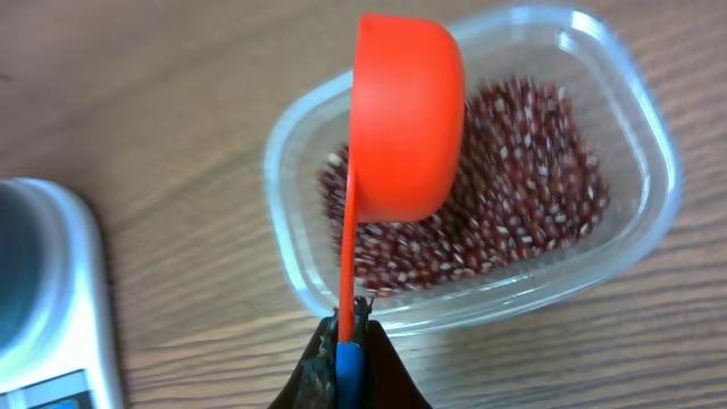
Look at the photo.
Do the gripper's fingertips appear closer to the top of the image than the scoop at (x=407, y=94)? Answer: No.
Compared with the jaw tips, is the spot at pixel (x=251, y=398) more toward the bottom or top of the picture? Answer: The spot at pixel (x=251, y=398) is nearer the bottom of the picture than the jaw tips.
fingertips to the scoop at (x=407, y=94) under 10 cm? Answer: yes
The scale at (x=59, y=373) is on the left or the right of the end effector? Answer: Left for the scale at (x=59, y=373).
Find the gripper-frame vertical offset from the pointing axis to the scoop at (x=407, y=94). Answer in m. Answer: Move the gripper 0.058 m up.
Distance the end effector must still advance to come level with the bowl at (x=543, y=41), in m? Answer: I'd say 0.101 m.
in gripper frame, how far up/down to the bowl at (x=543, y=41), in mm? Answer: The gripper should go 69 mm up.
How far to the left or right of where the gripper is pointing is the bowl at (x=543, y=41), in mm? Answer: For the bowl at (x=543, y=41): 78 mm right.
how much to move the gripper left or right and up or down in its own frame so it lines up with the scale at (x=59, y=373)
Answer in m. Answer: Shift 0.212 m left and 0.144 m down.
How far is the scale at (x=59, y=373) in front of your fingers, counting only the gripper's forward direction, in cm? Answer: About 11.0 cm along the axis.
